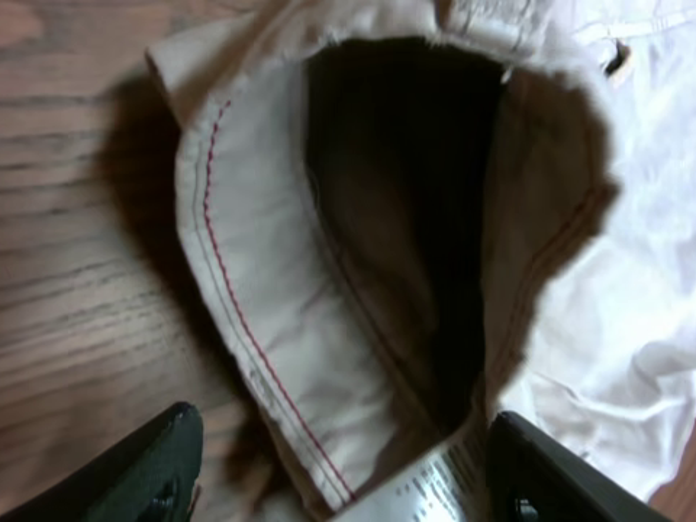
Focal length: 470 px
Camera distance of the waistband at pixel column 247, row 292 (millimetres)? The waistband at pixel column 247, row 292 appears at a camera distance of 128 millimetres.
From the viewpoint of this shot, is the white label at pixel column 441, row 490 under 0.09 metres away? no
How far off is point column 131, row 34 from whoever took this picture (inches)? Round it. Point column 131, row 34 lies at roughly 5 inches from the camera.
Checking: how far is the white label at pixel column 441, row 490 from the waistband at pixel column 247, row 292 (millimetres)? distance from the white label at pixel column 441, row 490 to the waistband at pixel column 247, row 292 is roughly 75 millimetres
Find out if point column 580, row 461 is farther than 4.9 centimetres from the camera yes
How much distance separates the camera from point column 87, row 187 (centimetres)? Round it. The depth of point column 87, row 187 is 13 centimetres.
